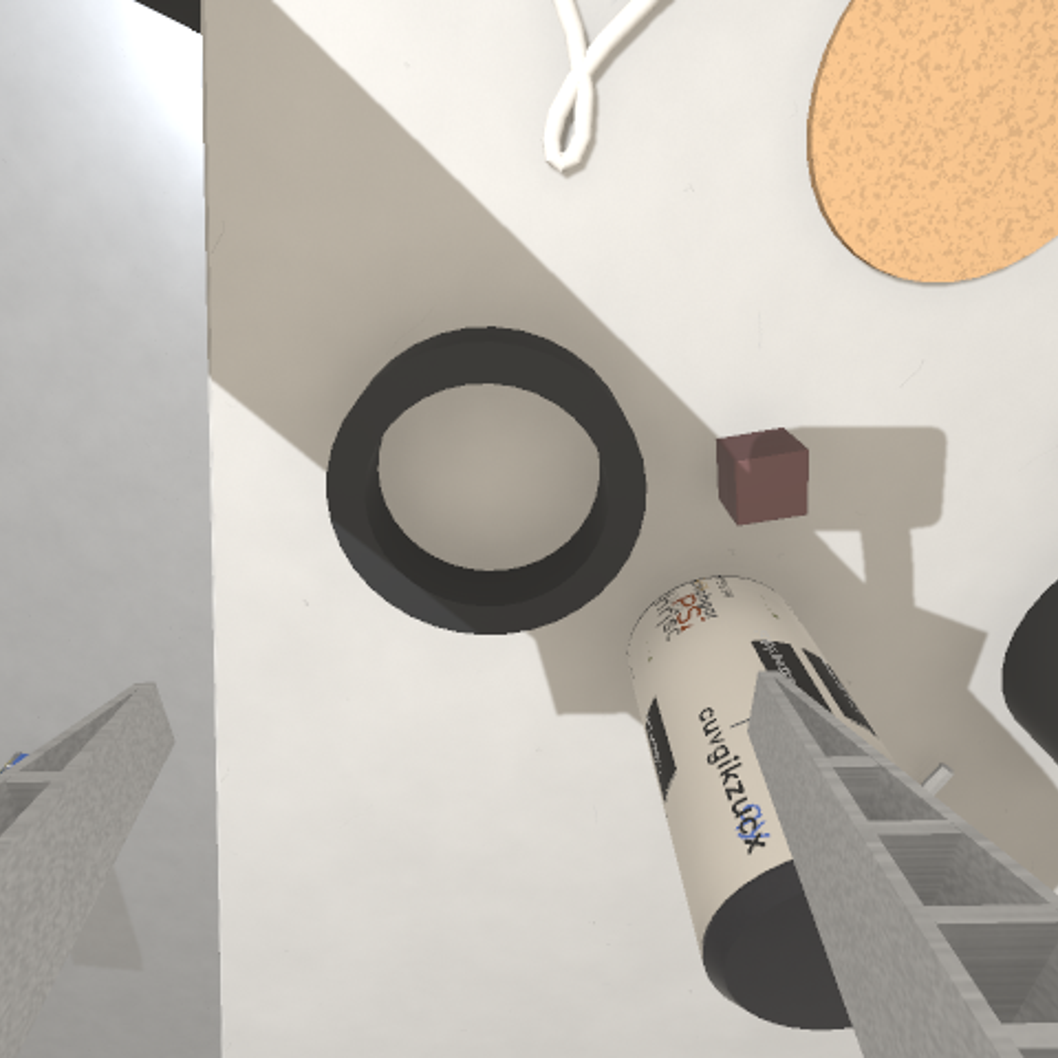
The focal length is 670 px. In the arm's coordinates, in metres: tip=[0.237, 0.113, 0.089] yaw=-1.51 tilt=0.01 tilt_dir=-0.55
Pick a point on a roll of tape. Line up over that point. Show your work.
Roll of tape: pixel (444, 580)
Going straight down, the gripper lands at: (486, 430)
Error right in the image ≈ -0.016 m
Error up in the image ≈ -0.050 m
Image right, in the arm's axes = (cos(yaw), sin(yaw)) = (cos(-1.51), sin(-1.51)) = (0.061, -0.998)
Image up, in the arm's axes = (-sin(yaw), cos(yaw)) = (0.998, 0.061)
Move = error right × image right + error up × image up = -0.016 × (0.061, -0.998) + (-0.050) × (0.998, 0.061) = (-0.051, 0.013) m
New position = tip + move = (0.237, 0.113) + (-0.051, 0.013) = (0.186, 0.126) m
Length of the move = √((-0.051)² + 0.013²) = 0.053 m
Lined up to begin with (within 0.02 m)? 0.053 ≥ 0.02, so no
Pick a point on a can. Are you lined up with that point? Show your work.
Can: pixel (726, 792)
Going straight down, the gripper lands at: (486, 430)
Error right in the image ≈ 0.061 m
Error up in the image ≈ -0.066 m
Image right, in the arm's axes = (cos(yaw), sin(yaw)) = (cos(-1.51), sin(-1.51)) = (0.061, -0.998)
Image up, in the arm's axes = (-sin(yaw), cos(yaw)) = (0.998, 0.061)
Move = error right × image right + error up × image up = 0.061 × (0.061, -0.998) + (-0.066) × (0.998, 0.061) = (-0.062, -0.065) m
New position = tip + move = (0.237, 0.113) + (-0.062, -0.065) = (0.175, 0.048) m
Length of the move = √((-0.062)² + (-0.065)²) = 0.090 m
Lined up (within 0.02 m)? 0.090 ≥ 0.02, so no
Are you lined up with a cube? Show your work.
Cube: pixel (763, 477)
Going straight down, the gripper lands at: (486, 430)
Error right in the image ≈ 0.087 m
Error up in the image ≈ -0.009 m
Image right, in the arm's axes = (cos(yaw), sin(yaw)) = (cos(-1.51), sin(-1.51)) = (0.061, -0.998)
Image up, in the arm's axes = (-sin(yaw), cos(yaw)) = (0.998, 0.061)
Move = error right × image right + error up × image up = 0.087 × (0.061, -0.998) + (-0.009) × (0.998, 0.061) = (-0.004, -0.087) m
New position = tip + move = (0.237, 0.113) + (-0.004, -0.087) = (0.233, 0.026) m
Length of the move = √((-0.004)² + (-0.087)²) = 0.087 m
Lined up (within 0.02 m)? 0.087 ≥ 0.02, so no
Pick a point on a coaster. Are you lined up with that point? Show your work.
Coaster: pixel (975, 124)
Going straight down, the gripper lands at: (486, 430)
Error right in the image ≈ 0.137 m
Error up in the image ≈ 0.085 m
Image right, in the arm's axes = (cos(yaw), sin(yaw)) = (cos(-1.51), sin(-1.51)) = (0.061, -0.998)
Image up, in the arm's axes = (-sin(yaw), cos(yaw)) = (0.998, 0.061)
Move = error right × image right + error up × image up = 0.137 × (0.061, -0.998) + 0.085 × (0.998, 0.061) = (0.093, -0.132) m
New position = tip + move = (0.237, 0.113) + (0.093, -0.132) = (0.330, -0.019) m
Length of the move = √(0.093² + (-0.132)²) = 0.161 m
Lined up (within 0.02 m)? 0.161 ≥ 0.02, so no
